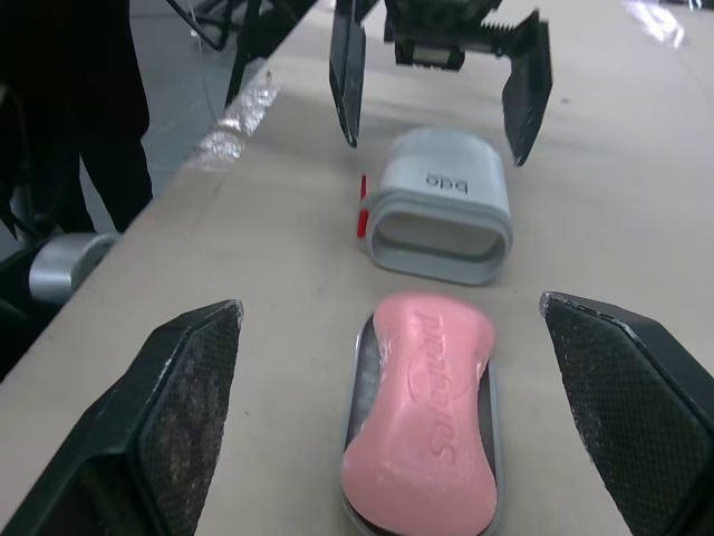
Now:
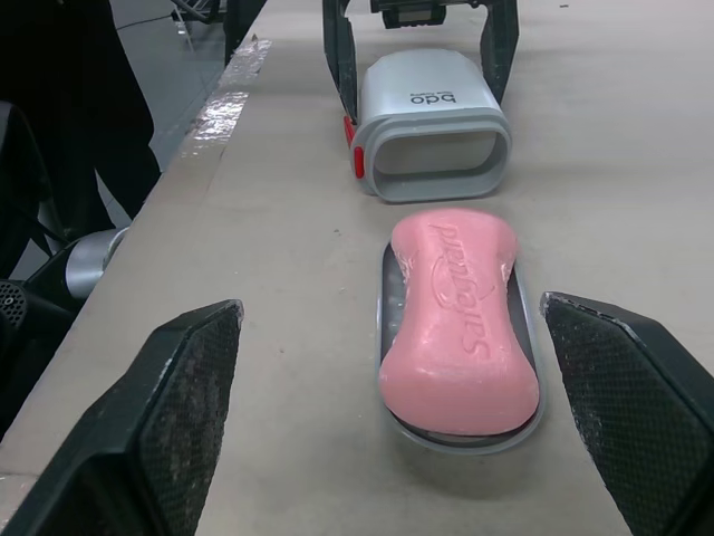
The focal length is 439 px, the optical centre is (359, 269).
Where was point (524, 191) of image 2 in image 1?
[507, 281]
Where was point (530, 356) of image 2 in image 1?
[492, 458]
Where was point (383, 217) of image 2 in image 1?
[372, 283]
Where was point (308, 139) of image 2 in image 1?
[306, 188]
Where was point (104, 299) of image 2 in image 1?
[70, 326]
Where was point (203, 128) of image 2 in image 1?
[203, 159]
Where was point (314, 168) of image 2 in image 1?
[307, 220]
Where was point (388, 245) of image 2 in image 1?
[370, 319]
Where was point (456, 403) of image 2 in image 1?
[416, 506]
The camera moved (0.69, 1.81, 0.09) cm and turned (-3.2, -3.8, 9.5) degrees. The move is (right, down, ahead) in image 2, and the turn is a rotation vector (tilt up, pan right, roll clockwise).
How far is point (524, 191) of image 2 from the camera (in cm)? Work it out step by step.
Same point in image 1: (507, 281)
Lens distortion: small
Without the rotation = (507, 281) rotated by (3.2, 3.8, -9.5) degrees = (538, 229)
Disparity in y = 229 - 191 = 38 px
Pixels from centre = 229 - 269 = -40 px
Depth = (focal length × move down - pixels from centre × move ahead) / disparity = (439 × 1.81 - (-40) × 0.09) / 38 = (794.59 - (-3.6)) / 38 = 798.19 / 38 = 21.0 cm
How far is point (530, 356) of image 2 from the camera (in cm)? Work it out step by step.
Same point in image 1: (492, 458)
Lens distortion: small
Without the rotation = (492, 458) rotated by (3.2, 3.8, -9.5) degrees = (549, 407)
Disparity in y = 407 - 356 = 51 px
Pixels from centre = 407 - 269 = 138 px
Depth = (focal length × move down - pixels from centre × move ahead) / disparity = (439 × 1.81 - 138 × 0.09) / 51 = (794.59 - 12.42) / 51 = 782.17 / 51 = 15.3 cm
